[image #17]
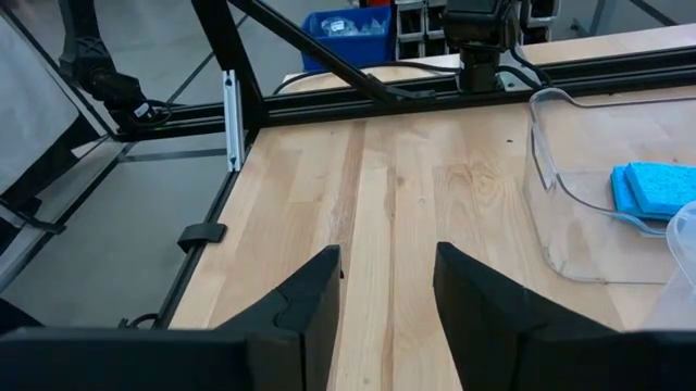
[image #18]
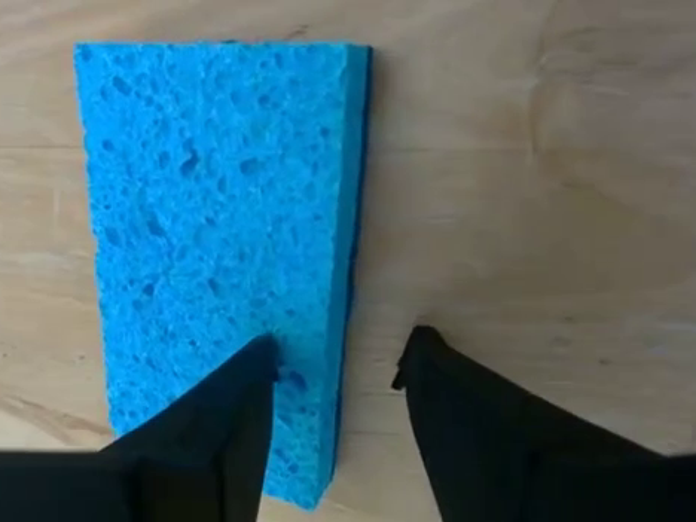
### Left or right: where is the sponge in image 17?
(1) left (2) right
2

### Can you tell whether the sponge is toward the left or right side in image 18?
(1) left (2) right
1

